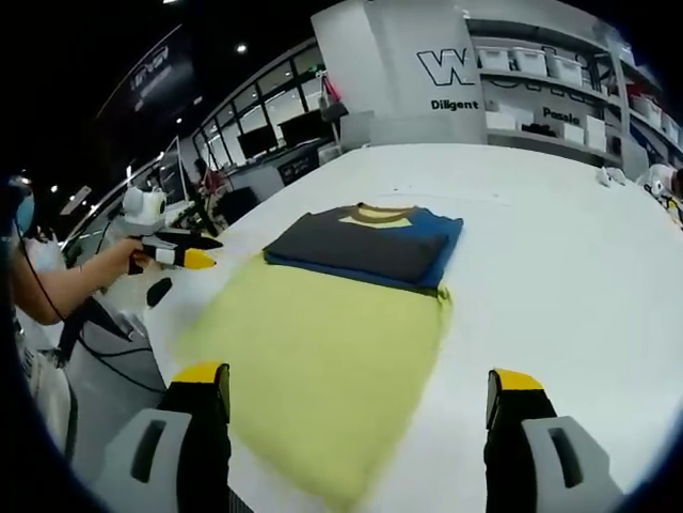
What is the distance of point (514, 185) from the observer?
16.22 inches

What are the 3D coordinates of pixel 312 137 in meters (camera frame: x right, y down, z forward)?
(-0.651, -2.012, 3.016)

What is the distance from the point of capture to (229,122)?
3805 millimetres

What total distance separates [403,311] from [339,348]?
0.261 ft

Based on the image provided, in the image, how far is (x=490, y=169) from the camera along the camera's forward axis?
20.20 inches

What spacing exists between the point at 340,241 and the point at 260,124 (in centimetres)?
467.3

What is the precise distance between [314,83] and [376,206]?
3.625m

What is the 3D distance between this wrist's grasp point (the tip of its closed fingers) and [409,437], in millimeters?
85

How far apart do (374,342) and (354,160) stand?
2.766 feet

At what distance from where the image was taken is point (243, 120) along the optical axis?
3652 mm

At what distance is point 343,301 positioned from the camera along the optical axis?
10.74 inches

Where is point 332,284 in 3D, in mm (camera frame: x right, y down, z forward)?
(-29, 23, 302)

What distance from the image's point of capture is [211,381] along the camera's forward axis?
76 mm

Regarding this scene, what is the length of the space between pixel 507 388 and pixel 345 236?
0.337 metres

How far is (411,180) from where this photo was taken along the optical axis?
54.0 cm

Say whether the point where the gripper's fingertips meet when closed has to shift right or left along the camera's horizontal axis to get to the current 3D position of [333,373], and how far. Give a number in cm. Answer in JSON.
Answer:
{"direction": "left", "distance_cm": 3.1}

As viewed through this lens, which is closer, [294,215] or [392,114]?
[294,215]

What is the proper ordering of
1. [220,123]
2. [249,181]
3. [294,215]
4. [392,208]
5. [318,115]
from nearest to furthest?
1. [392,208]
2. [294,215]
3. [249,181]
4. [318,115]
5. [220,123]

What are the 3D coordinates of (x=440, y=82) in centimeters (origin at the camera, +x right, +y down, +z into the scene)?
(93.0, -200.4, 169.0)

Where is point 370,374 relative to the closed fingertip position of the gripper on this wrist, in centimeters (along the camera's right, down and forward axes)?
(0.4, 4.3, 6.3)

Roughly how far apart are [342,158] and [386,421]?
106.0cm

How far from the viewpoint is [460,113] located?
6.012 feet

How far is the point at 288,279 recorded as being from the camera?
0.336m

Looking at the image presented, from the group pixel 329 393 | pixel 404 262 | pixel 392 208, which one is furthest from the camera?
pixel 392 208

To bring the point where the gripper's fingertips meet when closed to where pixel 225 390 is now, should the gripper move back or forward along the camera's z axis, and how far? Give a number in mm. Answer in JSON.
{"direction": "back", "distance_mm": 45}

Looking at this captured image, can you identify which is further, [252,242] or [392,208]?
[252,242]

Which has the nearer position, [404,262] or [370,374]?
[370,374]
